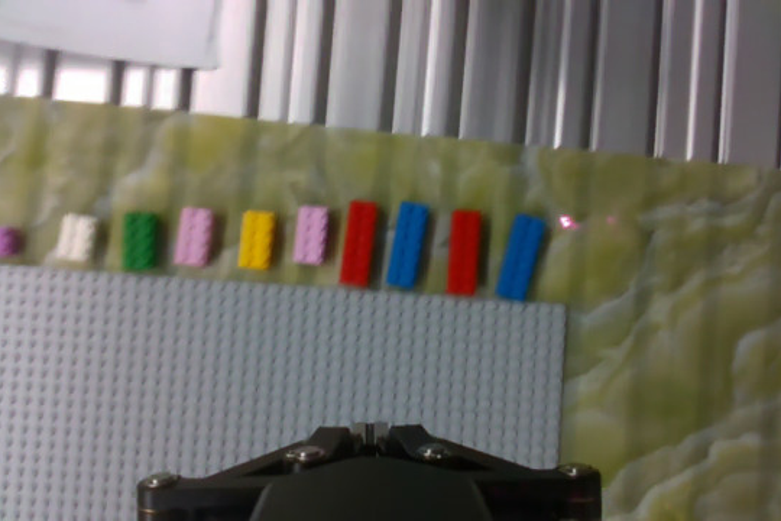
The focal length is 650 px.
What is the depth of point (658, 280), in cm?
38.6
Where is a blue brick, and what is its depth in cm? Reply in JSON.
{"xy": [412, 212], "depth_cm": 37.3}
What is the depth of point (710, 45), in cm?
39.4
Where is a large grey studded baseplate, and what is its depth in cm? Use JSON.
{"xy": [100, 377], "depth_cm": 37.0}
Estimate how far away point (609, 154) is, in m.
0.388
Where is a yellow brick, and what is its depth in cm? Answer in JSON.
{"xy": [258, 225], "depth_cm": 37.0}
